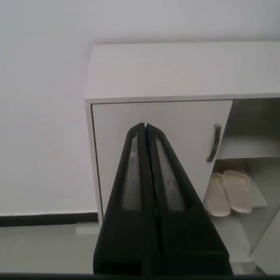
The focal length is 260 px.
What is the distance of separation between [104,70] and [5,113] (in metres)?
0.380

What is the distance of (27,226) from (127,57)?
0.795 metres

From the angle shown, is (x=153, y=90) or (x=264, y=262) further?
(x=264, y=262)

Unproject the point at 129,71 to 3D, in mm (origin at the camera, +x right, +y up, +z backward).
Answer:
(-19, 121, -454)

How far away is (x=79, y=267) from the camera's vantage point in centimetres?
88.0

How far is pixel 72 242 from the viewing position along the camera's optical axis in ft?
3.105

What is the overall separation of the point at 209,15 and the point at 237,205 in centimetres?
49.1

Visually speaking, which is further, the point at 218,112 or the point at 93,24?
the point at 93,24

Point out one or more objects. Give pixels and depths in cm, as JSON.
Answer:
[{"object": "cabinet", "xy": [203, 70], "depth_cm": 47.2}]

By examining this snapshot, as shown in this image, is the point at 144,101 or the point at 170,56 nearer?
the point at 144,101

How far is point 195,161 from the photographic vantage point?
49.5 cm

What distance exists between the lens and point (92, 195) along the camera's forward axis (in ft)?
2.998

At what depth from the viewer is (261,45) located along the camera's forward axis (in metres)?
0.605

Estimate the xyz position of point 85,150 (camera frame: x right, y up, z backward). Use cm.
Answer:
(-17.0, -3.3, -77.8)

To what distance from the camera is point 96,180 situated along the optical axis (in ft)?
1.579

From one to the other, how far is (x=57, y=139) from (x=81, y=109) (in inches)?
5.18

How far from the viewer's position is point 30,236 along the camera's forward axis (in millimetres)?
950

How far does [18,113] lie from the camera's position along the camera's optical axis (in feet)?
2.226
